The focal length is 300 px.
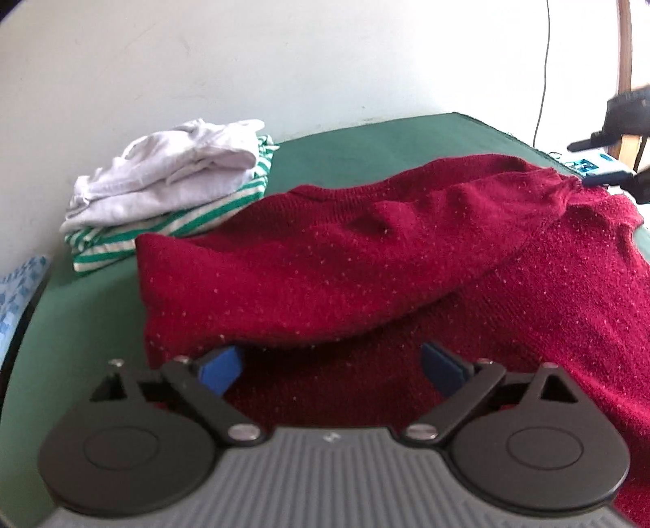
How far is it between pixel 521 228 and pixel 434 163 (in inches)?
5.65

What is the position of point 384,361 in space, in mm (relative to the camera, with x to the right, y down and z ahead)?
(30, 51, 164)

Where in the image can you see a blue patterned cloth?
(20, 293)

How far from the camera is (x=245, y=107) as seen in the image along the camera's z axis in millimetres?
471

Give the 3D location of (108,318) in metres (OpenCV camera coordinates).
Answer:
(-0.209, 0.044, 0.222)

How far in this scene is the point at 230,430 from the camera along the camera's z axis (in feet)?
0.203

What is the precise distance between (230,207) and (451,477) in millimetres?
314

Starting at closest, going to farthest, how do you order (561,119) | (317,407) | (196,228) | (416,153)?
(317,407) < (196,228) < (416,153) < (561,119)

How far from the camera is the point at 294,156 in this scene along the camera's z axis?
17.08 inches

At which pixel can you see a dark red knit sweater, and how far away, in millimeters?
[406,276], 181 millimeters

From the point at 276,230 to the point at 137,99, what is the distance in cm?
41.5

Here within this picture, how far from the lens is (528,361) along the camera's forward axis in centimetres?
14.6

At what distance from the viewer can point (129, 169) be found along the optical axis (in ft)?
0.956

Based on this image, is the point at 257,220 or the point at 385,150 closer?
the point at 257,220

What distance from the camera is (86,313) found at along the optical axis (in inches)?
9.05

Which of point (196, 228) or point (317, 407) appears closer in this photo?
point (317, 407)

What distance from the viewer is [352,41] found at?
1.456 feet

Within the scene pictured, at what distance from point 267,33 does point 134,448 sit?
0.576m

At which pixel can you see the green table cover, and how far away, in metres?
(385, 138), 0.454 metres

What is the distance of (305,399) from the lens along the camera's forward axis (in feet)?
0.499
